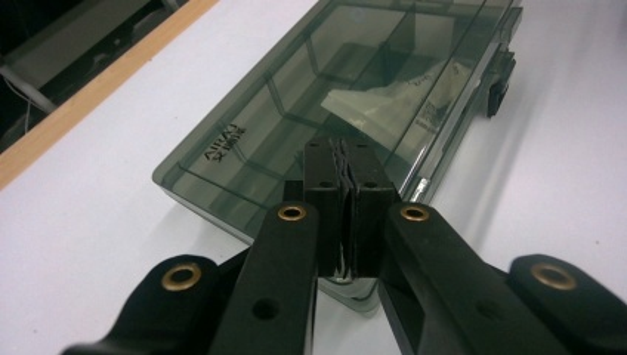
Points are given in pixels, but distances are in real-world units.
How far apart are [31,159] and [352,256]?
0.385m

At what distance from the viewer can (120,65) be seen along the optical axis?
0.398 meters

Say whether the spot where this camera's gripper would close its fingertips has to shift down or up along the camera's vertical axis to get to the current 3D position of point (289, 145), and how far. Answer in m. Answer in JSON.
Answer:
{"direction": "up", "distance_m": 0.029}

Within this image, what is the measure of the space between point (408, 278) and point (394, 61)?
7.49 inches

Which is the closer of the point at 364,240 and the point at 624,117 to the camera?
the point at 364,240

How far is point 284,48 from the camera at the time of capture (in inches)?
8.78

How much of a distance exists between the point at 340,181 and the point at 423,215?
0.081ft

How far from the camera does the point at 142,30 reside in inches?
72.25

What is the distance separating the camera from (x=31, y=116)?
1530mm

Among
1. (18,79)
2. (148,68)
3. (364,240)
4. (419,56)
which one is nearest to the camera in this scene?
(364,240)

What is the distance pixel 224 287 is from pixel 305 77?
0.701ft

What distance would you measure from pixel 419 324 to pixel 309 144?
0.221ft

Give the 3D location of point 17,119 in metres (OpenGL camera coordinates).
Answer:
(-1.456, 0.285, -1.568)

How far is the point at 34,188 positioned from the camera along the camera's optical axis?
267 mm

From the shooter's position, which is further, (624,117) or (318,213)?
(624,117)

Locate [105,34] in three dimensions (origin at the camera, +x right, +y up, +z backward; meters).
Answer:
(-0.939, 0.647, -1.444)

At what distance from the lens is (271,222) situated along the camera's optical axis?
7.4cm

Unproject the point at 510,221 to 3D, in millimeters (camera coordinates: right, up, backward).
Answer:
(102, -23, -163)

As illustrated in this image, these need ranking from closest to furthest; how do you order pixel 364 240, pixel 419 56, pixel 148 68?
pixel 364 240, pixel 419 56, pixel 148 68

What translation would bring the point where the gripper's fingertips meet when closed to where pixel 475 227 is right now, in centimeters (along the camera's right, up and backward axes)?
(7.4, -1.9, -5.3)

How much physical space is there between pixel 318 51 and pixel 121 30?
1.741m

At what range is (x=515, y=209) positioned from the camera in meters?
0.166

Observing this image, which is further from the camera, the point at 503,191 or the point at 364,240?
the point at 503,191

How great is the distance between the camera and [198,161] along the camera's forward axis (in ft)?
0.624

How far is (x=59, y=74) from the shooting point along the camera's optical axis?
1360 millimetres

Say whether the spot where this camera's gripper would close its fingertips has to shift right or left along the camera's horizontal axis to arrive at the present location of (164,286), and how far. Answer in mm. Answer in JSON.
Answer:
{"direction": "left", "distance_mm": 38}

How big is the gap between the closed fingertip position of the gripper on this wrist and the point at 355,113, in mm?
71
